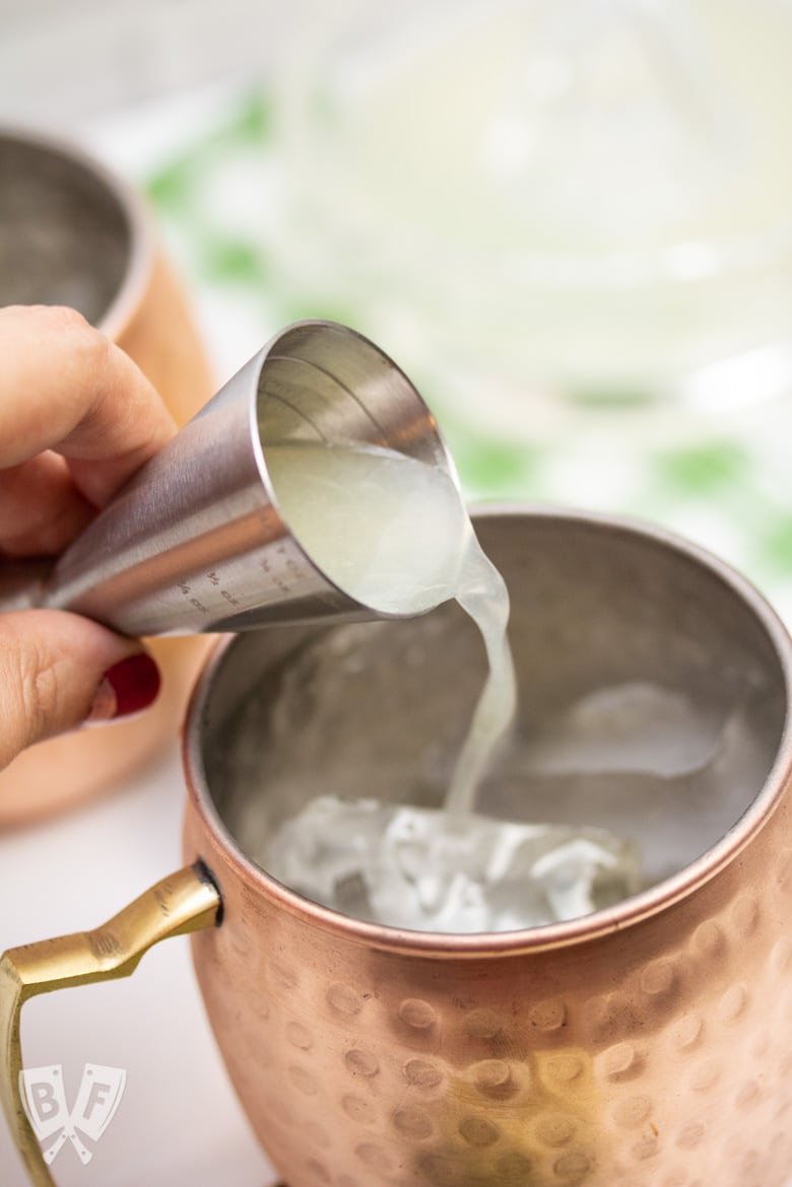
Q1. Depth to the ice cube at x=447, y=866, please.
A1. About 31.0 centimetres

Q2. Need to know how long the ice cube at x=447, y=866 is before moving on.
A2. About 5.2 centimetres

